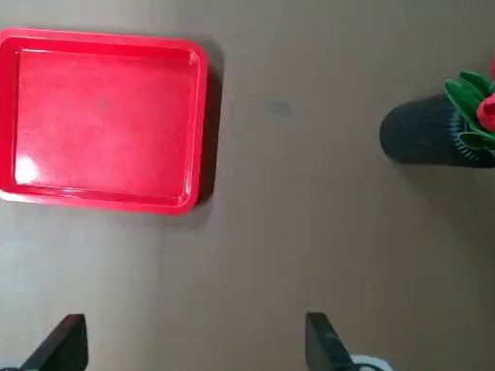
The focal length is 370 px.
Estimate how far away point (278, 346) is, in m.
0.62
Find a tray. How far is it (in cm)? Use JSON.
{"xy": [97, 112], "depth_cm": 59.2}
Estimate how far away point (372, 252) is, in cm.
60.3
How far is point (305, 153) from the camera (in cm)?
59.2
